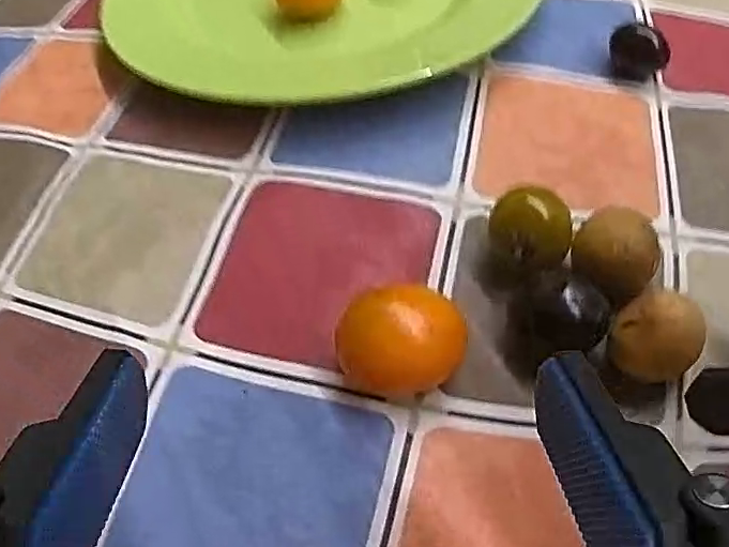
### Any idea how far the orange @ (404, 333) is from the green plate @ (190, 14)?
21.3 centimetres

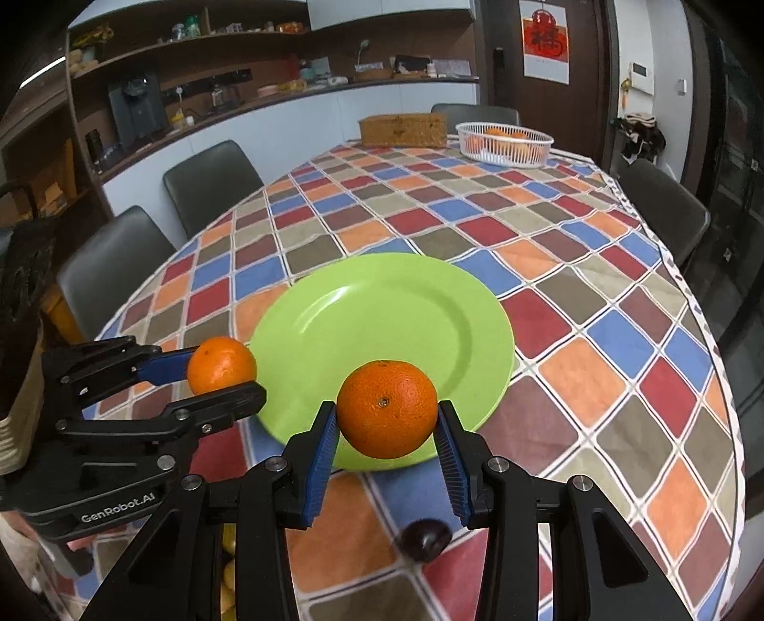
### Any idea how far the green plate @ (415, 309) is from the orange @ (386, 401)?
17.1 centimetres

